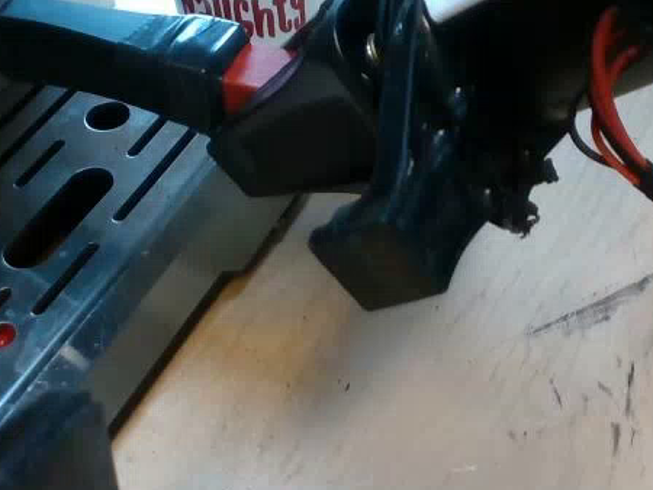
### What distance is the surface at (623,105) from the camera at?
46.2 centimeters

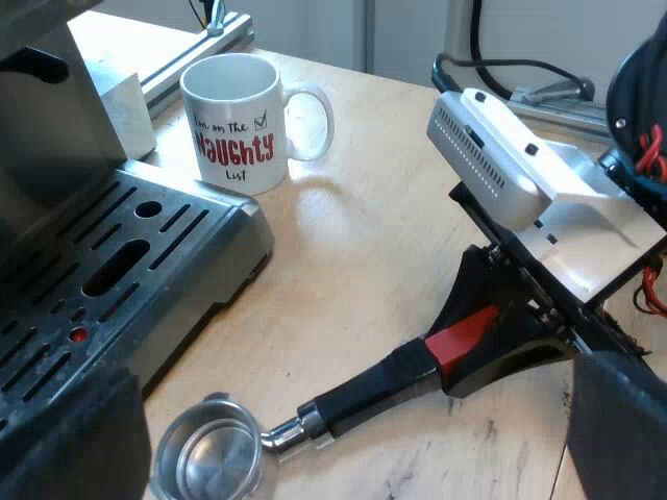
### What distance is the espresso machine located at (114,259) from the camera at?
42.3 centimeters

